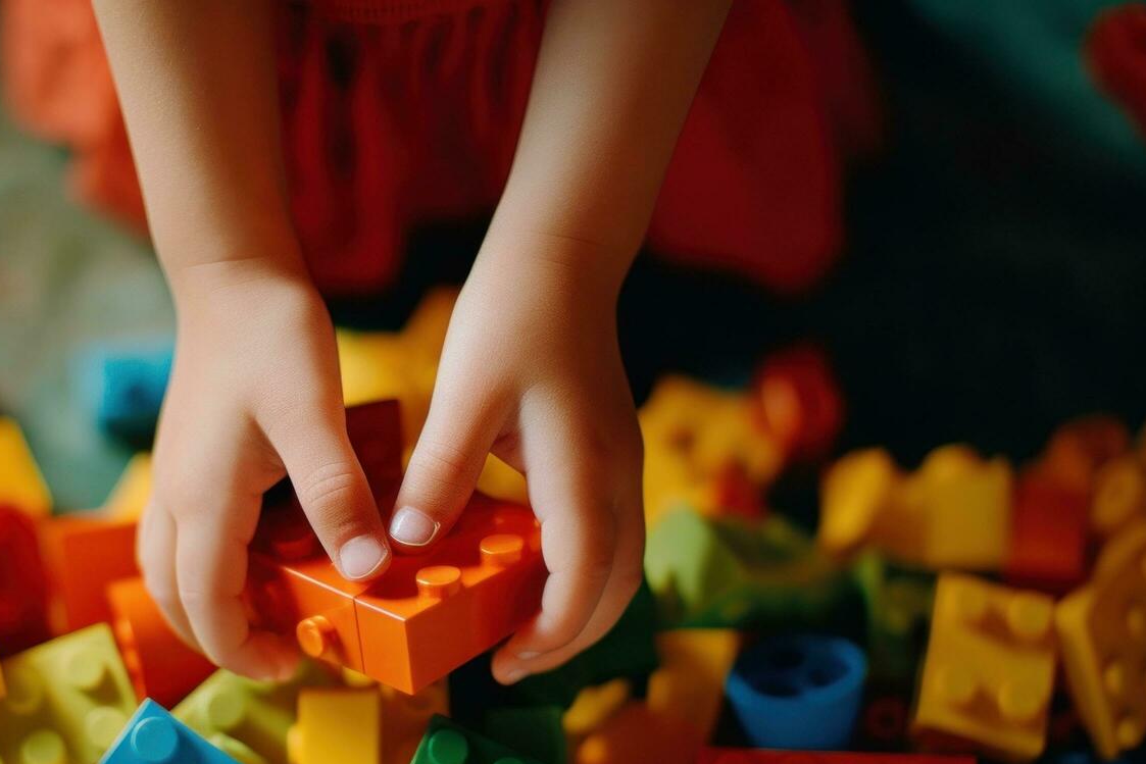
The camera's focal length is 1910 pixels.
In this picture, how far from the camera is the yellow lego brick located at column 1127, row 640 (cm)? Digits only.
45

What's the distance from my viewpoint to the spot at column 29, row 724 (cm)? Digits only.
45

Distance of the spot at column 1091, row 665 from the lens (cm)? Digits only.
45

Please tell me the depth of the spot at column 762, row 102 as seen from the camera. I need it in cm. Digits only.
54

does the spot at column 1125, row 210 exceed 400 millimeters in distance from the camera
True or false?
True.

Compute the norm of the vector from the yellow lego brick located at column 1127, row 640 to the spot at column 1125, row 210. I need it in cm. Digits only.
18

